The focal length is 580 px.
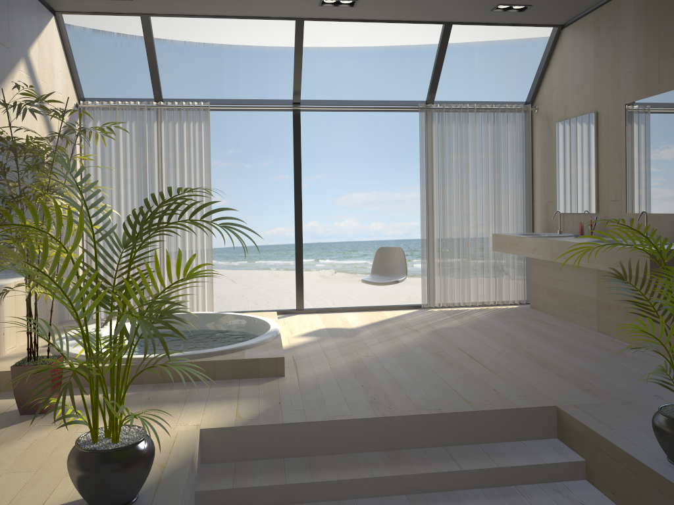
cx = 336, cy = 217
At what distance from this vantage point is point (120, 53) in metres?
14.6

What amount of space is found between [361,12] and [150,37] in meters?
1.88

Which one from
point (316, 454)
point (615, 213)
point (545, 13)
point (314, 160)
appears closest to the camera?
point (316, 454)

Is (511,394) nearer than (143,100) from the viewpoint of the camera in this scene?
Yes

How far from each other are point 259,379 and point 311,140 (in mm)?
12899

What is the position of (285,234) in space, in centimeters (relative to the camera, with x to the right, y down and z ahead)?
(-143, 47, 1610)

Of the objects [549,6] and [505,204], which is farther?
[505,204]

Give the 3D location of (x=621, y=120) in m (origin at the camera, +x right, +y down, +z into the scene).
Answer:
(2.27, -0.78, 4.66)

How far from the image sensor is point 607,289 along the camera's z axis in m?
4.65

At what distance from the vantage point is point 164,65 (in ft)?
49.7

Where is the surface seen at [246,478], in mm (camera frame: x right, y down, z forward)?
(-414, 1193, 2663)

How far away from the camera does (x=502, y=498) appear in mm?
2626

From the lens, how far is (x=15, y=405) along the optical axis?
126 inches

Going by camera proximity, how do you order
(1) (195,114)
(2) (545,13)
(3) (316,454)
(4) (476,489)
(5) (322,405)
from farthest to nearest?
(1) (195,114), (2) (545,13), (5) (322,405), (3) (316,454), (4) (476,489)

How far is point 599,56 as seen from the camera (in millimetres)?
4929

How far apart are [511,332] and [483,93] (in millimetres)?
12087

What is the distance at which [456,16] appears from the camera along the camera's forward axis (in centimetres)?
521

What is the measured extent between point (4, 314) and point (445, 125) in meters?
4.24

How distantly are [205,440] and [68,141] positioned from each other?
1.77 m

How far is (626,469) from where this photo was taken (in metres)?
2.48

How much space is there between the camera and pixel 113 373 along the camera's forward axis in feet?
6.66

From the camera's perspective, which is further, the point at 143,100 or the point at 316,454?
the point at 143,100

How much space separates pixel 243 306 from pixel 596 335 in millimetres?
12227
